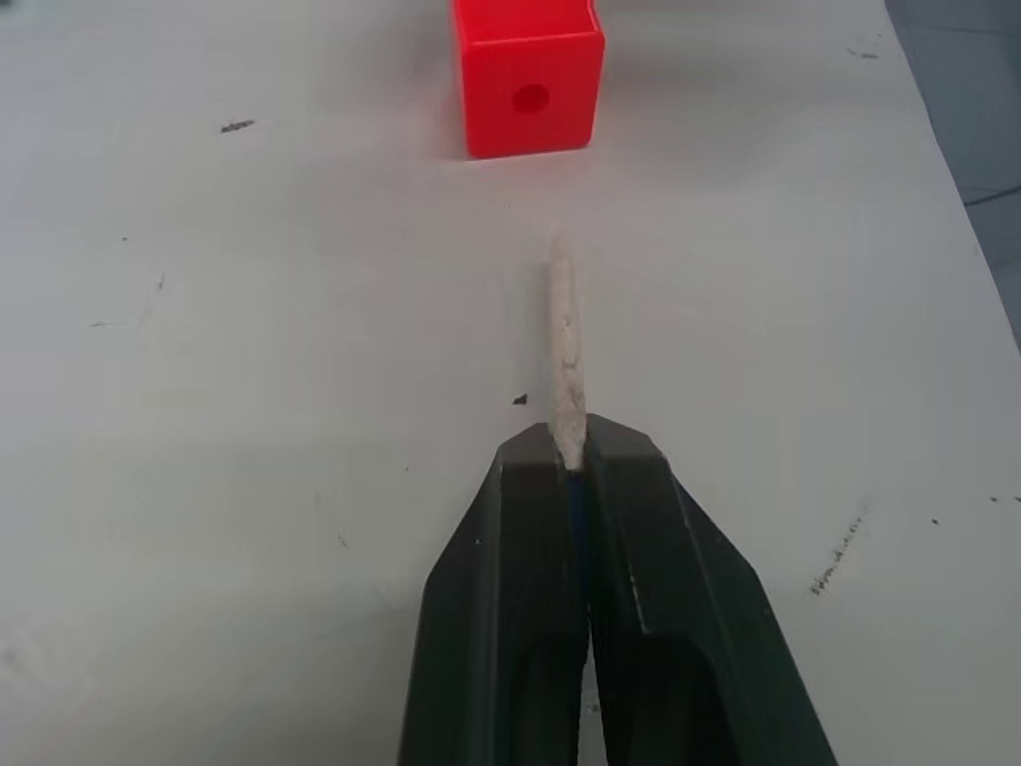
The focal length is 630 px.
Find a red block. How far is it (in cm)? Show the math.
Position in the image: (527, 72)
Opposite edges: (459, 80), (601, 68)
Size in pixels = sqrt((601 - 459)^2 + (80 - 68)^2) = 143 px
Physical size ≈ 3.0 cm
Depth = focal length * physical size / size in pixels = 630 * 3.0 / 143 = 13.2 cm
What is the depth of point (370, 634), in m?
0.100
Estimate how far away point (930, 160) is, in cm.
15.6
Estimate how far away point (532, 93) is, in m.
0.137
